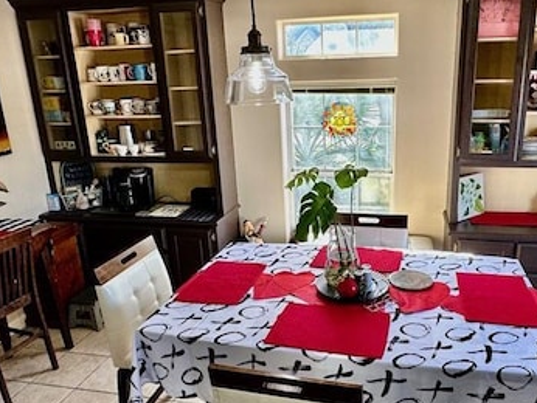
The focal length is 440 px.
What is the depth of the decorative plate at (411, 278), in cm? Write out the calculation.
Edges: (389, 278), (433, 283)
Actual span ≈ 20.2 cm
Span in pixels = √((433 - 389)² + (283 - 278)²) = 44 px
Depth = focal length · actual span / span in pixels = 440 · 20.2 / 44 = 202.0 cm
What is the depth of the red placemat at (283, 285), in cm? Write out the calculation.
Edges: (253, 287), (314, 281)
Actual span ≈ 28.2 cm
Span in pixels = √((314 - 253)² + (287 - 281)²) = 61 px
Depth = focal length · actual span / span in pixels = 440 · 28.2 / 61 = 203.4 cm
